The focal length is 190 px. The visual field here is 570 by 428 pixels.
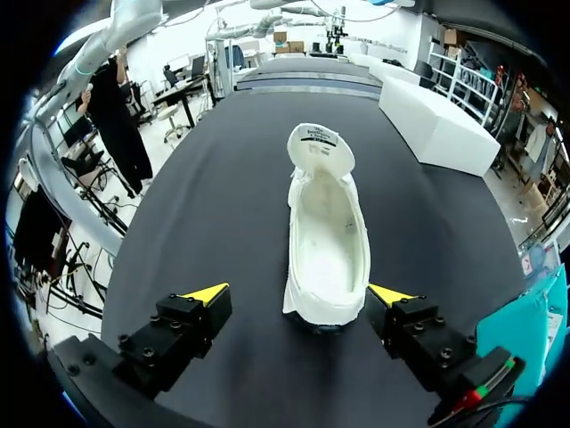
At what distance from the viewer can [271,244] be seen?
267 millimetres

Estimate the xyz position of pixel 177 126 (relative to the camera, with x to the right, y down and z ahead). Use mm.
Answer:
(-1773, -1369, 2081)

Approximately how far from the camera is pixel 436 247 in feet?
0.844

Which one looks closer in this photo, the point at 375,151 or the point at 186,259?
the point at 186,259

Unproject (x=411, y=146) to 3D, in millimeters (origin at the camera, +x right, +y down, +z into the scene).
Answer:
(310, -198, 415)

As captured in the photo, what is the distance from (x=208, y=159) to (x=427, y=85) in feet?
11.871

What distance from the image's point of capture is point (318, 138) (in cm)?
16.5

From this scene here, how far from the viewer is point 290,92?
2.218ft

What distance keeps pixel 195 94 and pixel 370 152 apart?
5.012 meters

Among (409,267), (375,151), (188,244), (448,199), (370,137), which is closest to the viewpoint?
(409,267)

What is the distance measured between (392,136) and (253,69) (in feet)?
8.147

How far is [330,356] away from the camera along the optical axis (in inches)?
7.08

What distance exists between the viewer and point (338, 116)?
1.702ft

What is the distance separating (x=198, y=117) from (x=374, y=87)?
171.9cm

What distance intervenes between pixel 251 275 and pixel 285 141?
12.76 inches

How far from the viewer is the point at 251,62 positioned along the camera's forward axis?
2846 mm

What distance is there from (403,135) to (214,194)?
1.726 feet

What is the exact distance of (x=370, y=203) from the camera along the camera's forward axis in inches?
12.25

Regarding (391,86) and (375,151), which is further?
(391,86)

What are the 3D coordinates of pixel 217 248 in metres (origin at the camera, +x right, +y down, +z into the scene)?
(-0.122, 0.044, 0.263)

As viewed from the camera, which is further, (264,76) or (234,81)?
(234,81)

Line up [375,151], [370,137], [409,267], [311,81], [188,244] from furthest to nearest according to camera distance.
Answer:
[311,81] → [370,137] → [375,151] → [188,244] → [409,267]

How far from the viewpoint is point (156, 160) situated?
178.0cm
